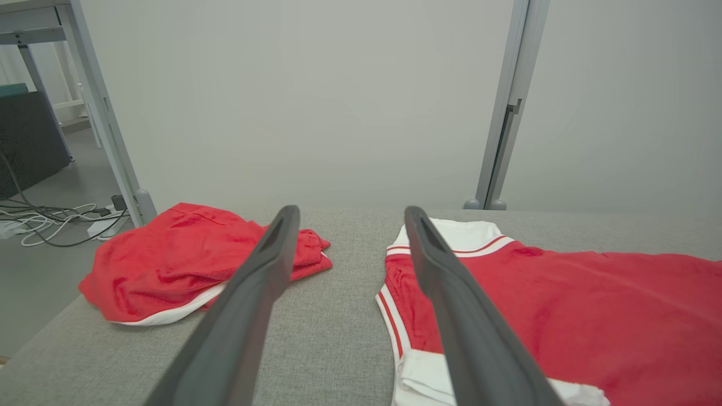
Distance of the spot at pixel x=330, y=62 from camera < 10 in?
No

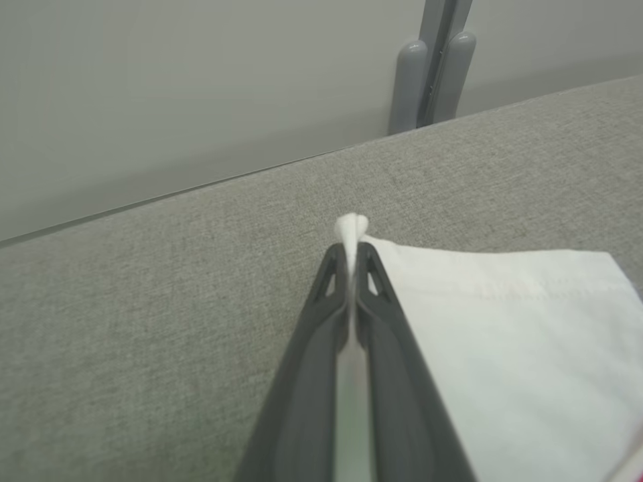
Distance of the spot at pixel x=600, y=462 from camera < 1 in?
No

